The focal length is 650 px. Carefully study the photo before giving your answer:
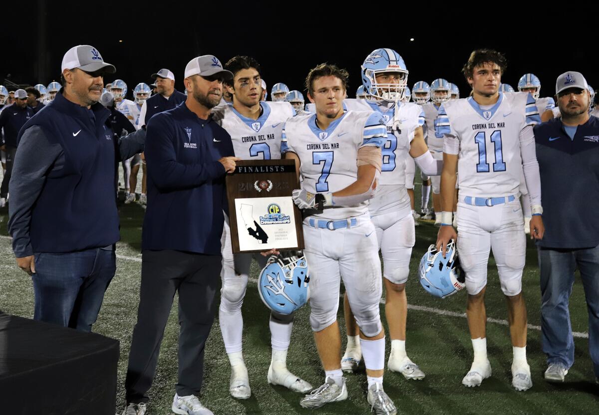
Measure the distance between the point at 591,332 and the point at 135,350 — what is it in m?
2.44

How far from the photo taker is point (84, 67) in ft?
9.57

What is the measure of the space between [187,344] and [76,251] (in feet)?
2.35

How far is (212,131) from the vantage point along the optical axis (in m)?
3.23

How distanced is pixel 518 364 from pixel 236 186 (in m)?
1.89

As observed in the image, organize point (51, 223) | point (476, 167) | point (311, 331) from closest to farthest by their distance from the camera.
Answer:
point (51, 223) → point (476, 167) → point (311, 331)

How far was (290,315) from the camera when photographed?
371 centimetres

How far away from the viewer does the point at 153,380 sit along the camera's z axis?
372cm

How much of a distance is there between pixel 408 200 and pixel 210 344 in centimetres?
160

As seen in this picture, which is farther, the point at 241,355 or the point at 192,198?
the point at 241,355

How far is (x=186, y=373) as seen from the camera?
323cm

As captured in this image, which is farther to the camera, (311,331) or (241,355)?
(311,331)

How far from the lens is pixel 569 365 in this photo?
3.69 meters

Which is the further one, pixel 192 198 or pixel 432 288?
pixel 432 288

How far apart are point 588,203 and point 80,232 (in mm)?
2639

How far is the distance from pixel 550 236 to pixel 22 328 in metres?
2.76

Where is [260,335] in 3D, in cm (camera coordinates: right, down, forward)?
(-27, 88, 448)

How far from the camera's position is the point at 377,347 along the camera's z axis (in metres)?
3.33

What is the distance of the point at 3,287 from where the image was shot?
562 centimetres

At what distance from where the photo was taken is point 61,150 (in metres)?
2.81

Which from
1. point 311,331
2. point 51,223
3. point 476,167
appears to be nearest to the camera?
point 51,223

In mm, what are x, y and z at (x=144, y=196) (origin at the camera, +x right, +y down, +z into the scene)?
(-2505, -181, 10531)

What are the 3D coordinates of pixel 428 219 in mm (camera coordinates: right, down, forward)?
(1805, 172, 9180)
